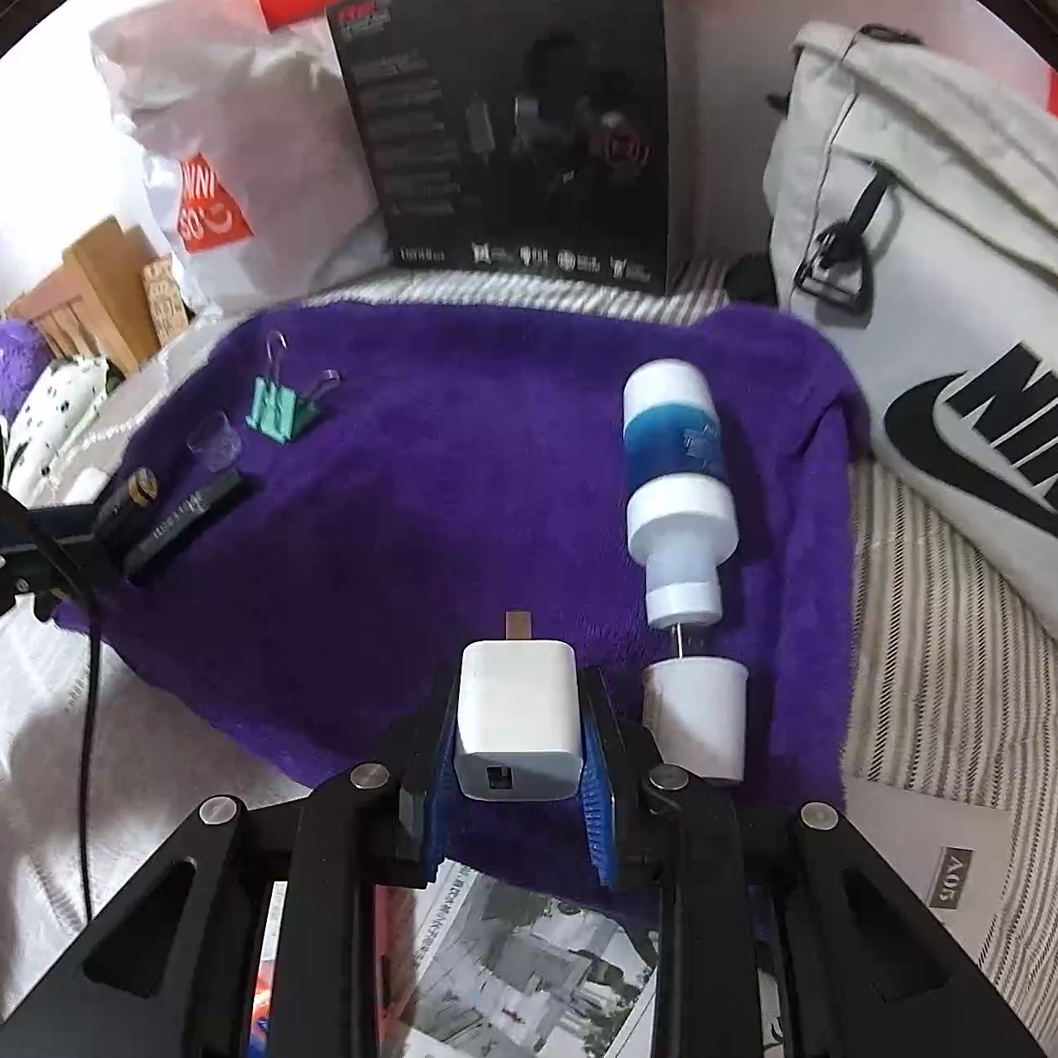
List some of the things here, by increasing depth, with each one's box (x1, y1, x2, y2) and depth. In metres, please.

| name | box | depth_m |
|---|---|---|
| white plastic cap | [643, 657, 747, 782] | 0.115 |
| white and blue bottle | [623, 360, 747, 782] | 0.141 |
| white plastic cap | [627, 474, 738, 628] | 0.143 |
| white plastic cap | [623, 360, 718, 430] | 0.171 |
| purple towel | [104, 304, 864, 903] | 0.205 |
| clear plastic cup | [186, 410, 241, 472] | 0.231 |
| teal binder clip | [246, 330, 297, 444] | 0.231 |
| teal binder clip | [289, 369, 341, 439] | 0.233 |

